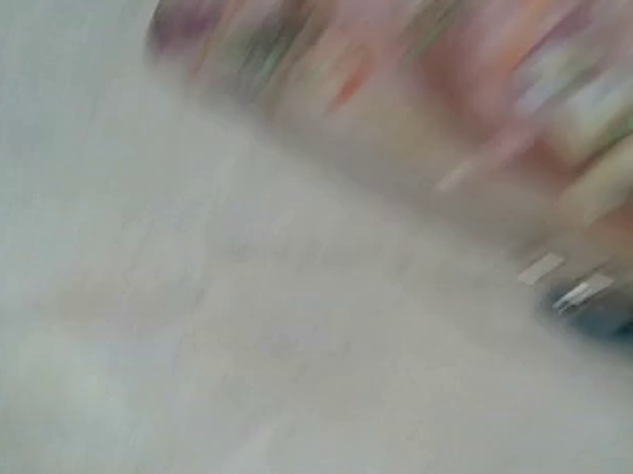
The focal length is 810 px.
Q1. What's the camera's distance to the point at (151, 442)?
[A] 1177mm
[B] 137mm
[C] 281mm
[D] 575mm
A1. [C] 281mm

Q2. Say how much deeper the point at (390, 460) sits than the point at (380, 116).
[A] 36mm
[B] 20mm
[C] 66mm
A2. [C] 66mm

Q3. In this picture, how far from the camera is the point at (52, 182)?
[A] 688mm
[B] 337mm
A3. [B] 337mm

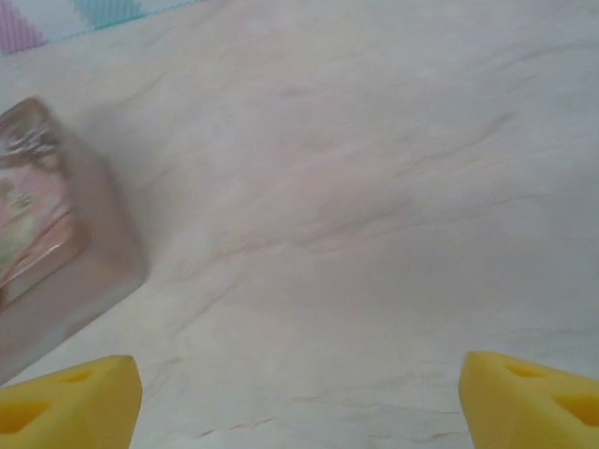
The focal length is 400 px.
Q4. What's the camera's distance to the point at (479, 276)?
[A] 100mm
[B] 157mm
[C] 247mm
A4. [C] 247mm

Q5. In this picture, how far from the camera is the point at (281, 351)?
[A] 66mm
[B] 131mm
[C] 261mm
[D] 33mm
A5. [C] 261mm

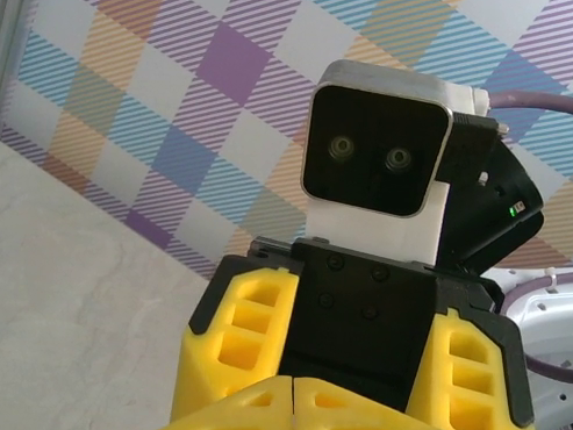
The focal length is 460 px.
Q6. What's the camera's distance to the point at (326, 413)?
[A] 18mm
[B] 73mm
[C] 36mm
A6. [B] 73mm

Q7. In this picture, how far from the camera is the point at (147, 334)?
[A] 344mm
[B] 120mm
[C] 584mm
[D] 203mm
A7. [C] 584mm

